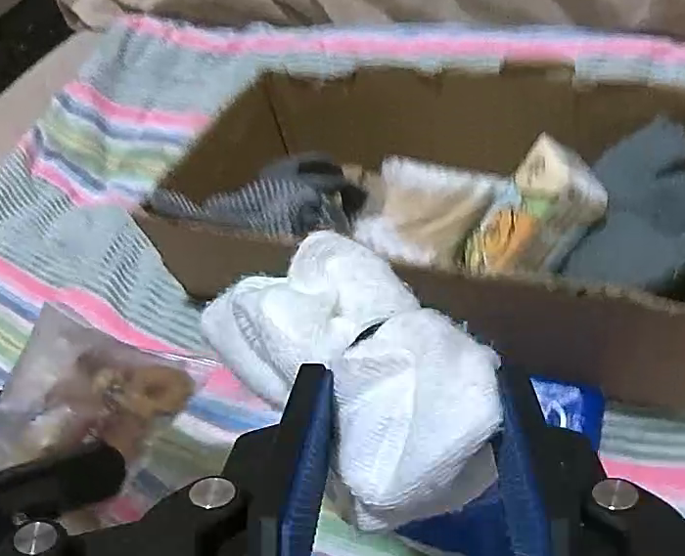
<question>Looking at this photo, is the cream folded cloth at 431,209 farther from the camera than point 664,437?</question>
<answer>Yes.</answer>
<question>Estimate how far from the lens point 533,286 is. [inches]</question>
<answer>7 in.</answer>
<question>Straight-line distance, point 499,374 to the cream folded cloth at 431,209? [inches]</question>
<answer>6 in.</answer>
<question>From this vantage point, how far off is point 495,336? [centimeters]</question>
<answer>21 cm.</answer>
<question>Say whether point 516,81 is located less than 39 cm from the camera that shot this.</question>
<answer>Yes.</answer>
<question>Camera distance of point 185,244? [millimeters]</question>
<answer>266 mm.</answer>
